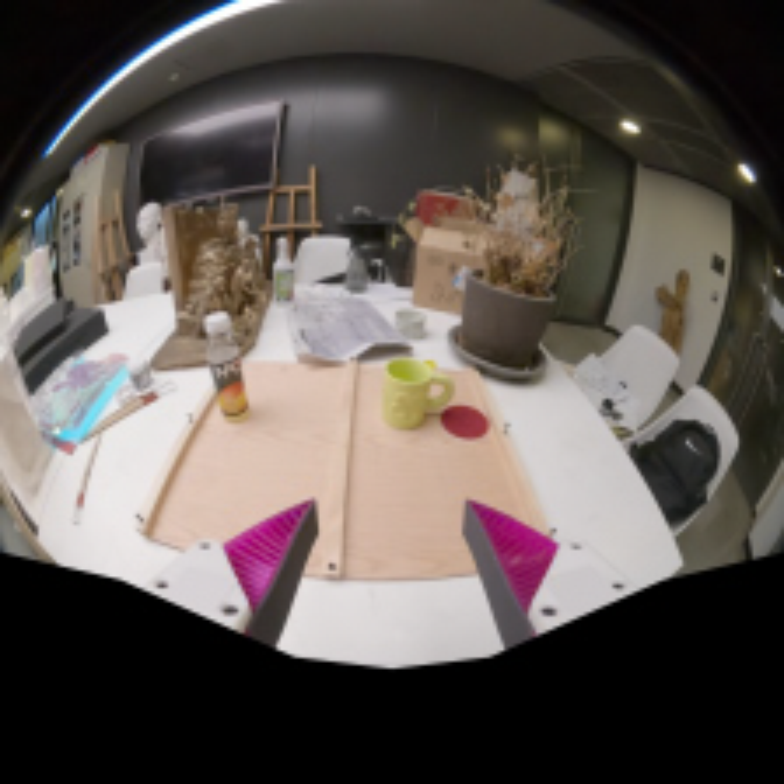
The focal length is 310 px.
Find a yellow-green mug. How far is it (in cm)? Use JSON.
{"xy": [414, 393], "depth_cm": 47.5}
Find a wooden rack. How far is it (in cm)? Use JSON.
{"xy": [215, 264], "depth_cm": 66.7}
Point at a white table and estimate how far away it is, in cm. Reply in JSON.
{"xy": [596, 474], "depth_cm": 45.6}
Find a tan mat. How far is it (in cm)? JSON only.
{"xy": [351, 456], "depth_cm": 45.6}
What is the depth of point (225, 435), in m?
0.458
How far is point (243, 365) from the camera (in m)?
0.630
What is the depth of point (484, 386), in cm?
61.8
